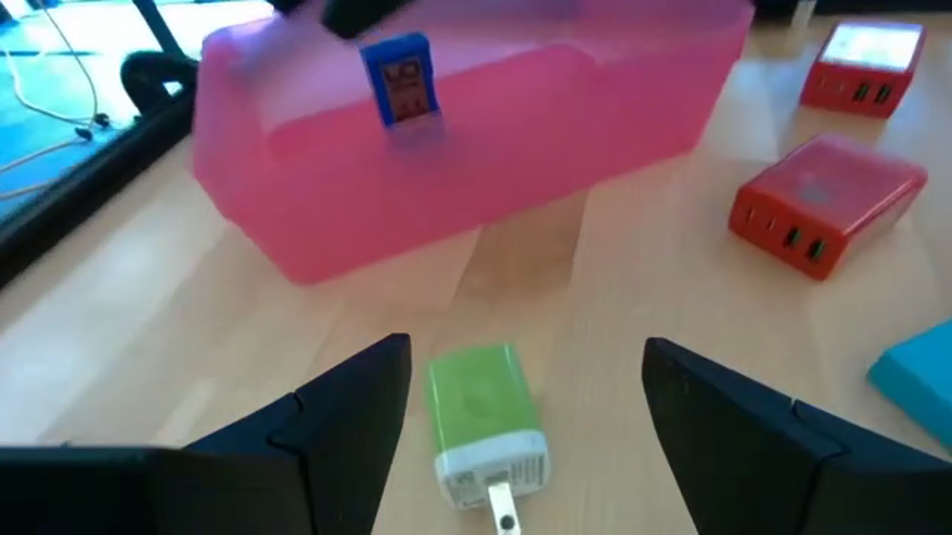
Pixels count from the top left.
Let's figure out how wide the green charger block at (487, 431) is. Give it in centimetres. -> Around 2.9 cm, I'd say.
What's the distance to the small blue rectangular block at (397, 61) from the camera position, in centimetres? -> About 24.7 cm.
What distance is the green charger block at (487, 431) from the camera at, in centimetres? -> Its depth is about 13.3 cm.
